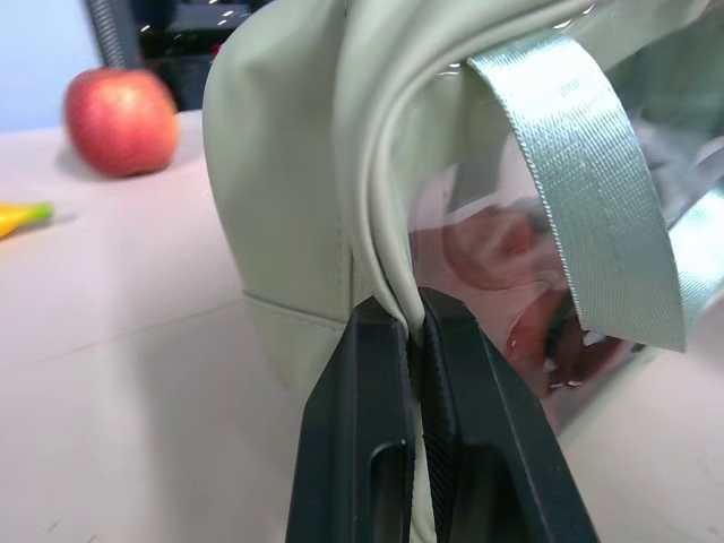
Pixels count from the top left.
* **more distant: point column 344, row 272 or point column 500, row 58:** Point column 344, row 272.
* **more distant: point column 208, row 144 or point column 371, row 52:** Point column 208, row 144.
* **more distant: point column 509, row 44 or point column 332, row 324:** Point column 332, row 324.
